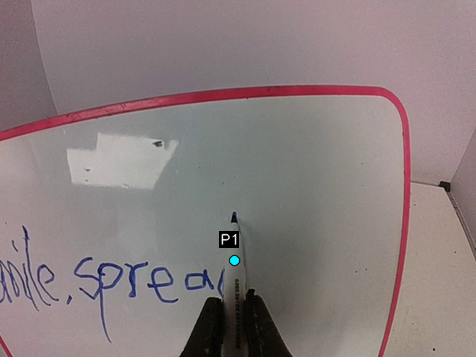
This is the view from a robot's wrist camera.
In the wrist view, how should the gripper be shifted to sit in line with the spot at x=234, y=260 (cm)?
Left by 0.1 centimeters / up by 0.6 centimeters
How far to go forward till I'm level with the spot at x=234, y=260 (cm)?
~2.1 centimeters
